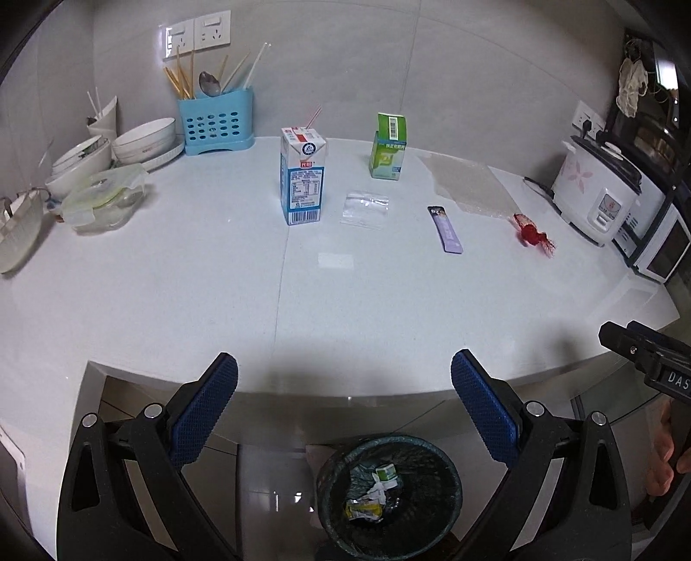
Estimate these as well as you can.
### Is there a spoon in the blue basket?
Yes, there is.

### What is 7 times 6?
42

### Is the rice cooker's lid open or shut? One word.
Shut

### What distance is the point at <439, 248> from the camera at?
32.1 centimetres.

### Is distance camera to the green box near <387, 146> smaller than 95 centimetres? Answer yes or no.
Yes.

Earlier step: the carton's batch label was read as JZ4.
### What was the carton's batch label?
JZ4

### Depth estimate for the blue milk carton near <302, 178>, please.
Close to 27.6 centimetres.

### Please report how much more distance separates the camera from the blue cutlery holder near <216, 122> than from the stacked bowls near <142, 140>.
It's 8.1 centimetres deeper.

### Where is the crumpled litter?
The crumpled litter is in the bin below the counter.

